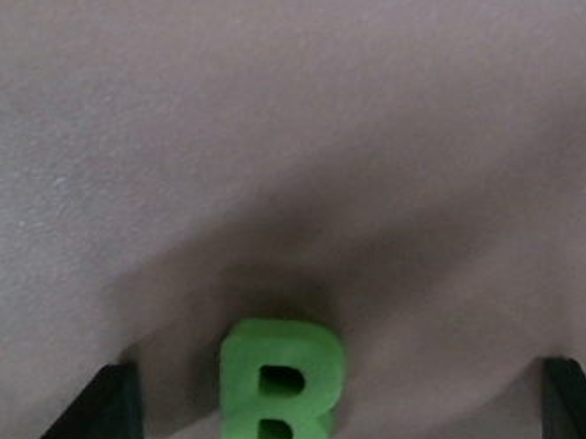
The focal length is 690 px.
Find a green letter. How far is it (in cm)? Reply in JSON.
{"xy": [282, 365], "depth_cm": 14.6}
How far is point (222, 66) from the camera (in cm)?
13.6
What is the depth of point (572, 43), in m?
0.135
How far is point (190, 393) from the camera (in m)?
0.149
